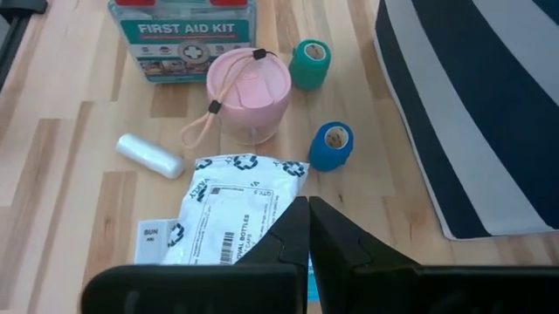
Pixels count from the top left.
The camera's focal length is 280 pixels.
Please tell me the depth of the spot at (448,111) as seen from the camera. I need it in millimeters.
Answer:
267
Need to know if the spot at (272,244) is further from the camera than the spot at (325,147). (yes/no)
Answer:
no
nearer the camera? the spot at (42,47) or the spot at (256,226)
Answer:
spot at (256,226)
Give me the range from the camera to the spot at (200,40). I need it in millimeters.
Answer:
319
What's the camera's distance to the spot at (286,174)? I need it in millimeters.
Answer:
270
